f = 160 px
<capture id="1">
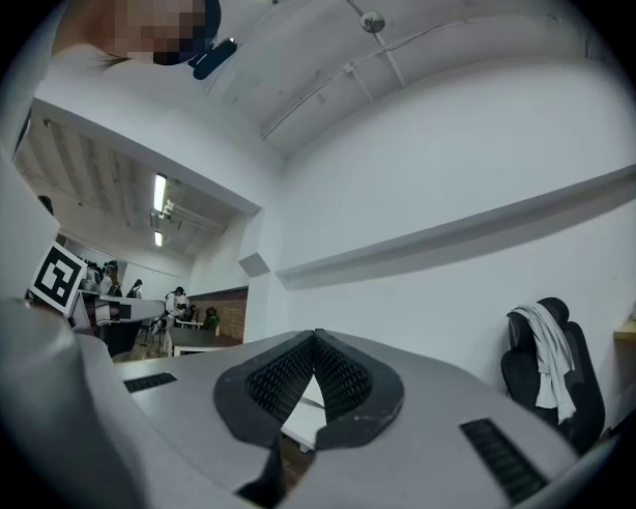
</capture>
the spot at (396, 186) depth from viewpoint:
0.8 meters
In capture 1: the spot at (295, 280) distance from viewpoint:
1.4 meters
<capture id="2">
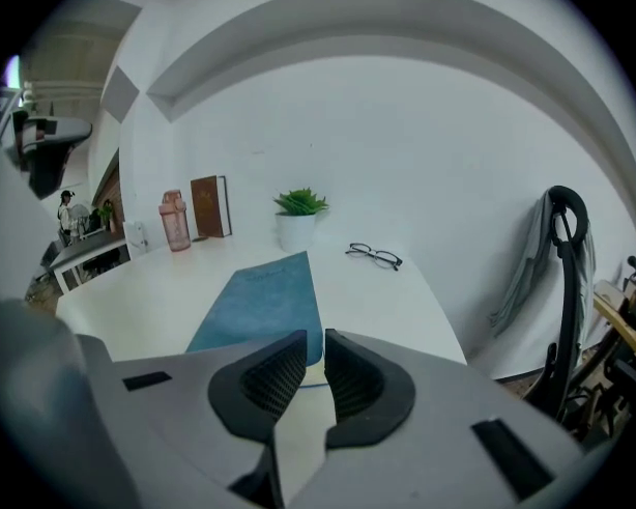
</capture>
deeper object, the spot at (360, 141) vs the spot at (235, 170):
the spot at (235, 170)
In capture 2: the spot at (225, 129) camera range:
0.4 meters
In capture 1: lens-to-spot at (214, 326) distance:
2.0 meters
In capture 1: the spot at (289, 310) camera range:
1.3 meters
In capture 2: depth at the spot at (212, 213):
0.5 meters
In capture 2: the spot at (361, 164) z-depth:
0.4 meters
